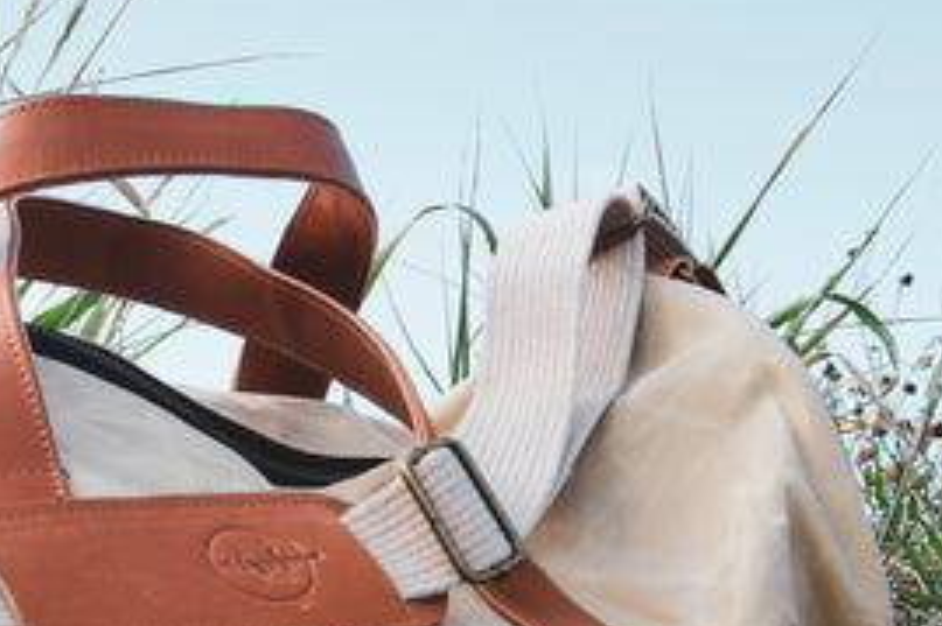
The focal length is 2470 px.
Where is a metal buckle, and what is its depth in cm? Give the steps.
Position in the image: (481, 498)
Endpoints: (418, 445), (506, 571)
Span in the image = √((506 - 418)² + (571 - 445)²) = 154 px
Real span ≈ 5.0 cm
Distance from the camera = focal length · real span / span in the image = 2470 · 5.0 / 154 = 80.2 cm
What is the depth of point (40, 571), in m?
0.731
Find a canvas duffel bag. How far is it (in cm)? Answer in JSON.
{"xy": [110, 568], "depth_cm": 73.9}
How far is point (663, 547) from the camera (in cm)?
85.1
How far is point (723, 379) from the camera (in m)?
0.863
